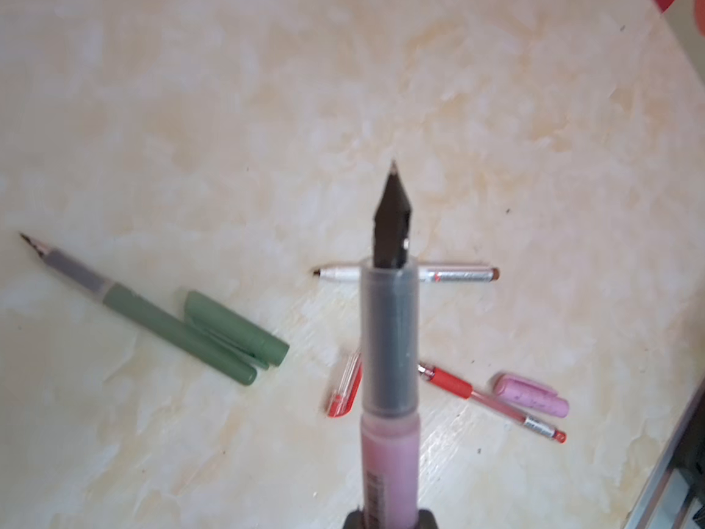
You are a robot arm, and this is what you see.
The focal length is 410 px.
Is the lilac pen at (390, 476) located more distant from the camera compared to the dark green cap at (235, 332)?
No.

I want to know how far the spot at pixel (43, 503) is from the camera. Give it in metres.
0.187 metres.

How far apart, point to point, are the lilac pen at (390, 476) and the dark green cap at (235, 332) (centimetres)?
I get 15.9 centimetres.

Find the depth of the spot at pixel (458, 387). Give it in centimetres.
About 25.3 centimetres.

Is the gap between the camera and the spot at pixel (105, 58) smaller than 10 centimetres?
No.

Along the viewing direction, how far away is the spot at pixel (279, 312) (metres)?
Maybe 0.239 metres.

